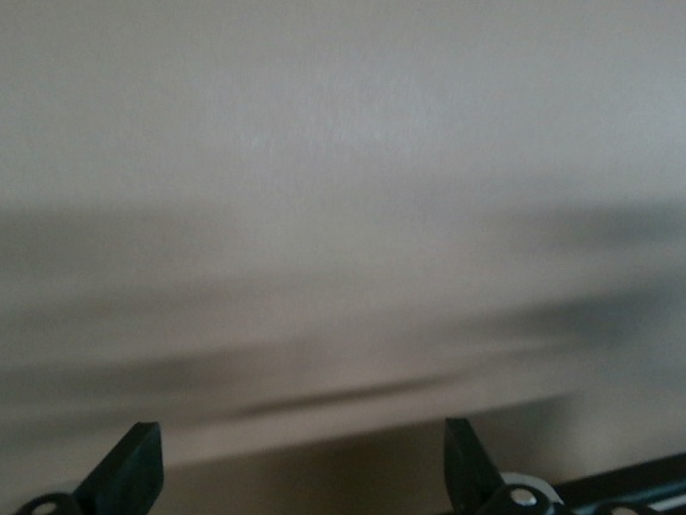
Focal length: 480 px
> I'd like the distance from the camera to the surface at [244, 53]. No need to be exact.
About 0.24 m.
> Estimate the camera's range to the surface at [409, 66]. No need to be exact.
About 0.27 m.
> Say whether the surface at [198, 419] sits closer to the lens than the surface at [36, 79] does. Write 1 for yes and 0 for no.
0
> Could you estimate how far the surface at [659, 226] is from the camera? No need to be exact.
About 0.36 m.
